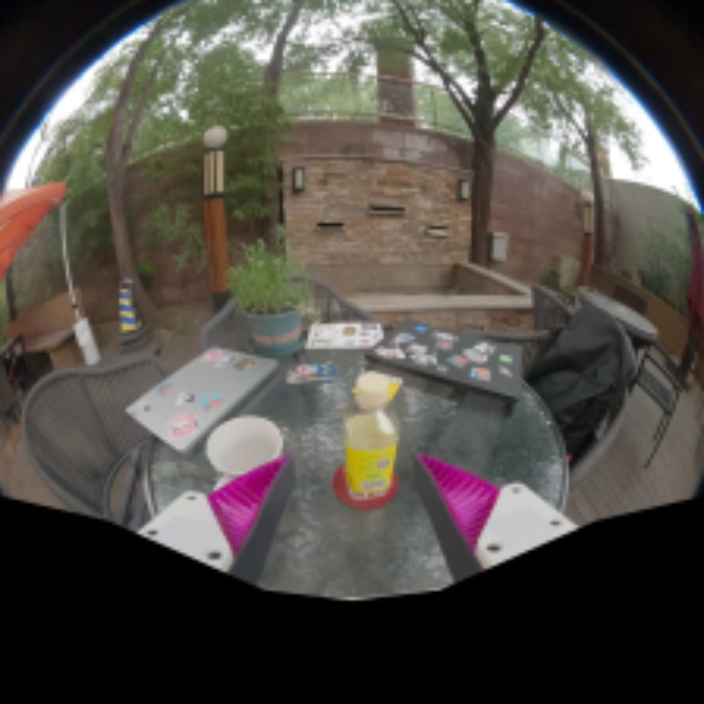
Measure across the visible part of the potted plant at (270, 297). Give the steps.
True span ≈ 17.2 cm
Edges: (244, 309), (311, 280)
Apparent span = √((311 - 244)² + (309 - 280)²) = 73 px
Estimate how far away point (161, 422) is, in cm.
39.4
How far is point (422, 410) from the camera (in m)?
0.491
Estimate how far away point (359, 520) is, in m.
0.295
